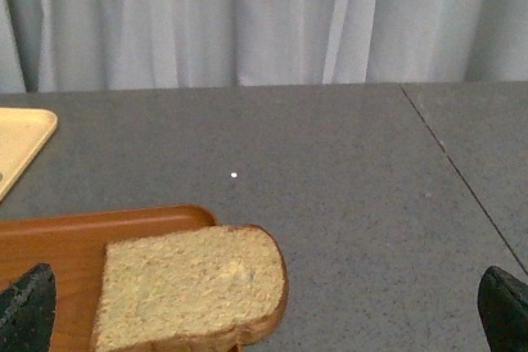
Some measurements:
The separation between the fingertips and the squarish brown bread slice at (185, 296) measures 28.3 cm.
